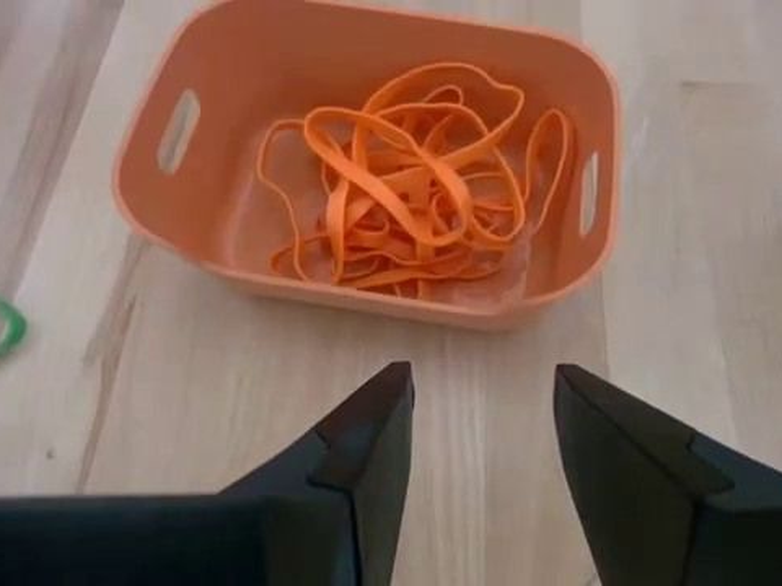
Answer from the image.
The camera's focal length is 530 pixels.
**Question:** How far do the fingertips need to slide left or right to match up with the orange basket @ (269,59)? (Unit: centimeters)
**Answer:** Left 7.7 cm

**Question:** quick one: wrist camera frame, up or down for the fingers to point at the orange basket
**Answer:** Up

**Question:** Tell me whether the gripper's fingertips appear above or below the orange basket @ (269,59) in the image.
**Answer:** Below

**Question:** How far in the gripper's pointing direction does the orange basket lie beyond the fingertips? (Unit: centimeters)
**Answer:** 13.1 cm

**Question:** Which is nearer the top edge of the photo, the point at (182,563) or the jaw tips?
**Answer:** The jaw tips

